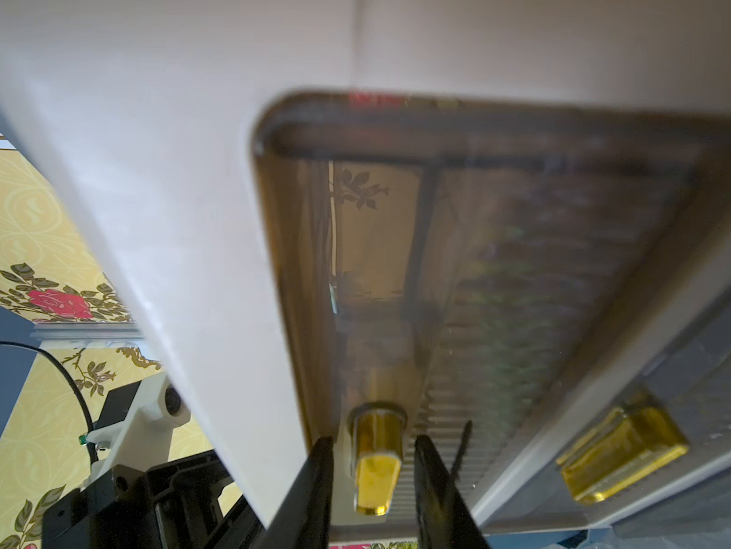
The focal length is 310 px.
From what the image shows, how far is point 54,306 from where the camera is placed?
647mm

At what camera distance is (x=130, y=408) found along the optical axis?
7.79 inches

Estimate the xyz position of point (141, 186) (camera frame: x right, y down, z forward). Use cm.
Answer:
(-3.3, -1.2, 4.6)

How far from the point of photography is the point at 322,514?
8.1 cm

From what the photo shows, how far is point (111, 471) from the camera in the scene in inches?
6.07

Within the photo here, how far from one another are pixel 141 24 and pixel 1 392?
0.992 metres

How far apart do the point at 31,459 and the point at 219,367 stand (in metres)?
0.900

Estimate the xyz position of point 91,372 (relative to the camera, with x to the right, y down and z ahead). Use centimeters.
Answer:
(-61.5, 20.4, 69.1)

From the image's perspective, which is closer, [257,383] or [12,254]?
[257,383]

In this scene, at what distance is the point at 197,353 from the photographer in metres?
0.071

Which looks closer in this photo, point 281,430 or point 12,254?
point 281,430

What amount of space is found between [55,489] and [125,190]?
905 millimetres

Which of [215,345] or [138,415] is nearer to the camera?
[215,345]

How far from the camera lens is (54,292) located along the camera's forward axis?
0.616m

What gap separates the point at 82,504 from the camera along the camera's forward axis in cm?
14.1

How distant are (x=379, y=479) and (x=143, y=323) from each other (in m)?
0.077

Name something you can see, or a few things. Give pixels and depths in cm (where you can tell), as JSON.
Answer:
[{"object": "top drawer", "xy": [510, 266]}, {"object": "amber knob", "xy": [377, 456], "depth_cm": 9.0}]

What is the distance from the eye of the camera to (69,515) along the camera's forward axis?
13.5 cm
